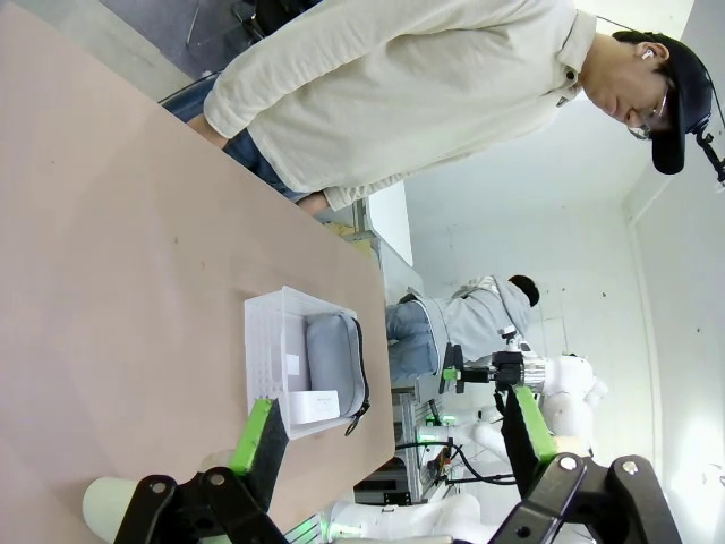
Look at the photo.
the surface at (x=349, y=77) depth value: 59.8 centimetres
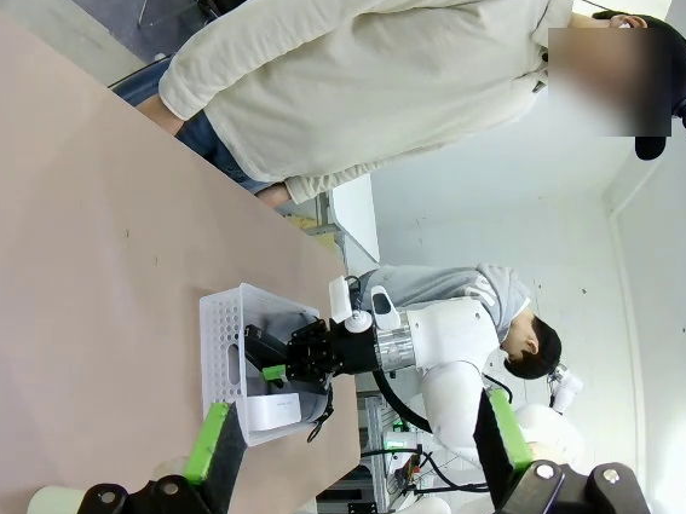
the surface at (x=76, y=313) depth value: 37.6 centimetres
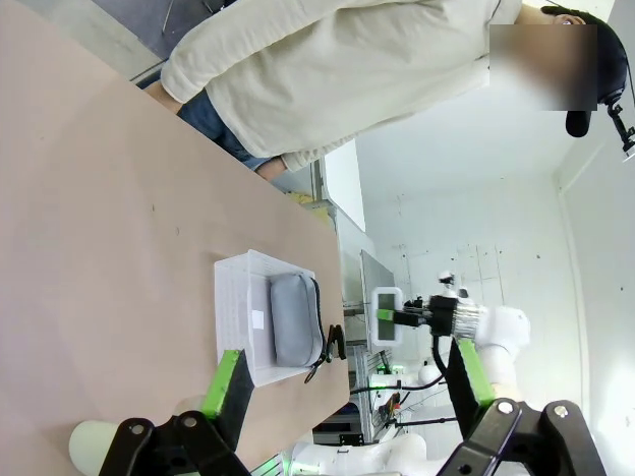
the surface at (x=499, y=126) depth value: 258.4 centimetres
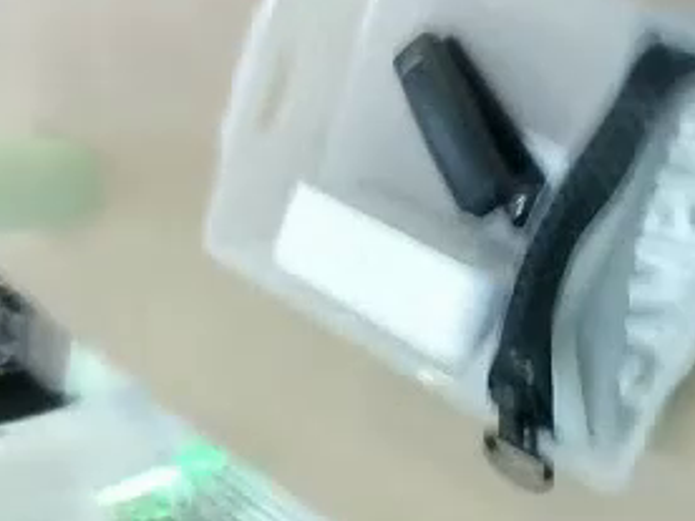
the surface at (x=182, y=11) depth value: 65.5 centimetres
